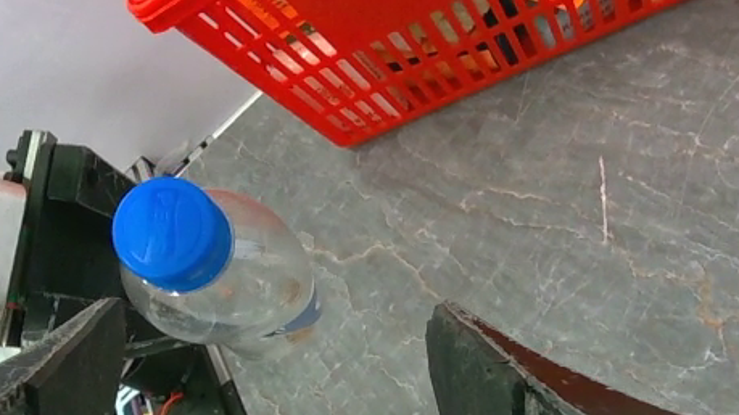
(1) Looking at the image, how far left or right of the fingertips is the blue cap?
Solution: Left by 0.028 metres
(2) Determine if the blue-labelled bottle is positioned left of the end effector.
Solution: Yes
(3) How far is the blue cap beyond where the jaws currently end, along the gripper axis?
Solution: 0.028 metres
(4) What is the projected distance from the fingertips to the blue-labelled bottle along the approach direction?
Solution: 0.026 metres
